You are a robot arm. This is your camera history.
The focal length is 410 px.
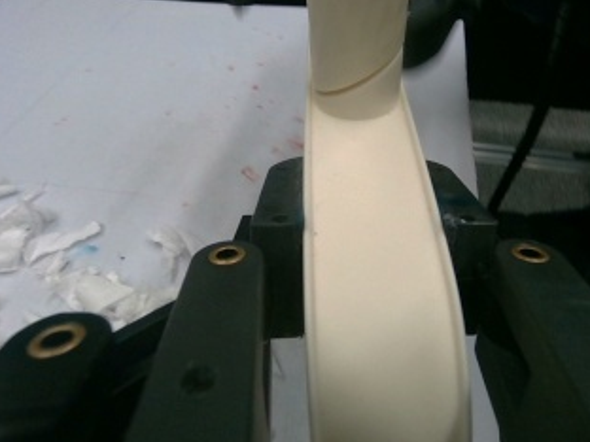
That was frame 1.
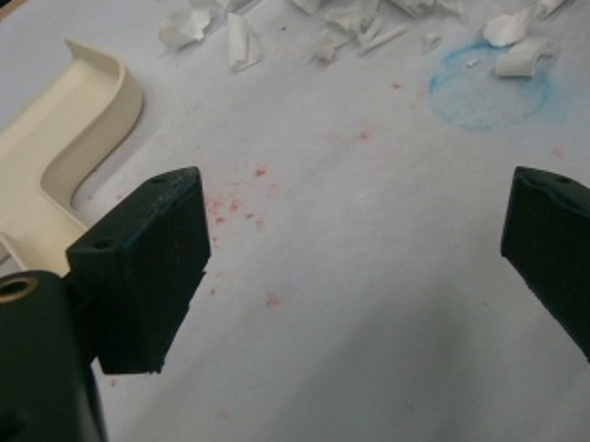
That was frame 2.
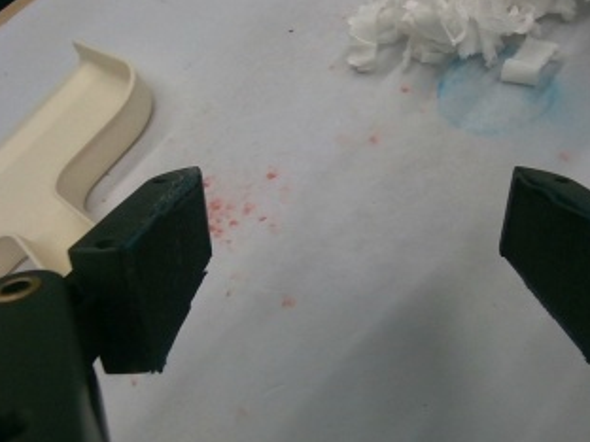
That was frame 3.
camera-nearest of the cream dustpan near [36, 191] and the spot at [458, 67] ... spot at [458, 67]
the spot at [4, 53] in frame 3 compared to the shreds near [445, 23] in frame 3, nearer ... shreds near [445, 23] in frame 3
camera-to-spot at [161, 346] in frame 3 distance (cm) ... 8.4
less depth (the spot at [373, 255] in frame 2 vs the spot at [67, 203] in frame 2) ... spot at [373, 255] in frame 2
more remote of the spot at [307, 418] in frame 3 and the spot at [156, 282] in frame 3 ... spot at [307, 418] in frame 3
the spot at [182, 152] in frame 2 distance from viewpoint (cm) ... 20.0
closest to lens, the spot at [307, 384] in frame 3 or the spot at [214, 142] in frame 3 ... spot at [307, 384] in frame 3
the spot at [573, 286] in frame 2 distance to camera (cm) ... 7.6
